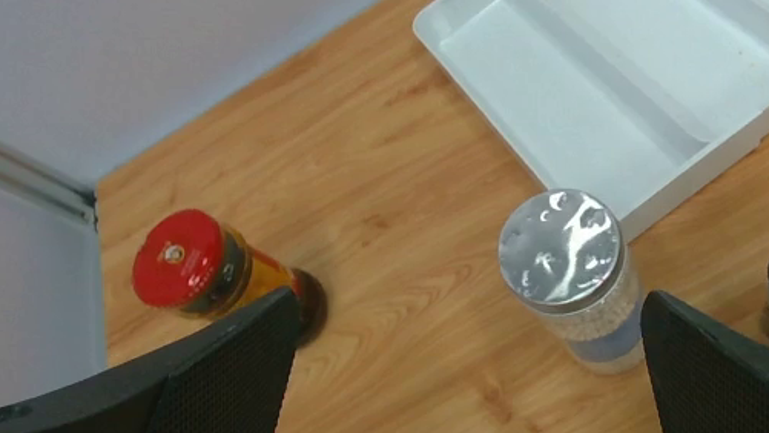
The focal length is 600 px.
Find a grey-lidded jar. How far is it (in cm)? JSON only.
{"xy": [564, 258], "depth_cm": 26.4}
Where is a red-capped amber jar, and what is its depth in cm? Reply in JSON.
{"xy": [195, 267], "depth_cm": 36.4}
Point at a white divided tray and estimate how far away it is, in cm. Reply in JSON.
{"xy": [650, 29], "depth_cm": 47.4}
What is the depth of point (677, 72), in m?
0.449
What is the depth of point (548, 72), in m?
0.493
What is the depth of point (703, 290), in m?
0.384
